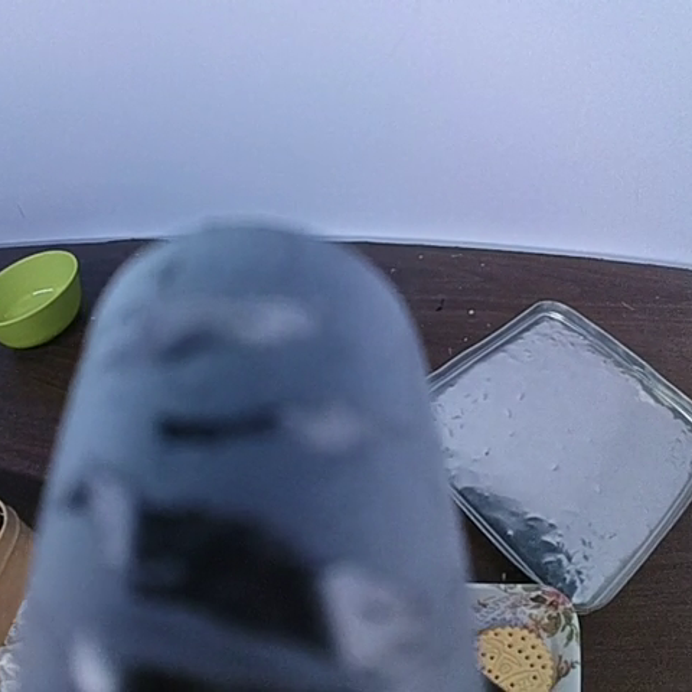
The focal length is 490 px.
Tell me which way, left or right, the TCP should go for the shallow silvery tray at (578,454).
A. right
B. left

A

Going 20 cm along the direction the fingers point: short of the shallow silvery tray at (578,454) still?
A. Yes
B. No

B

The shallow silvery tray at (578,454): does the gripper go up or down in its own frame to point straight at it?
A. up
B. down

B

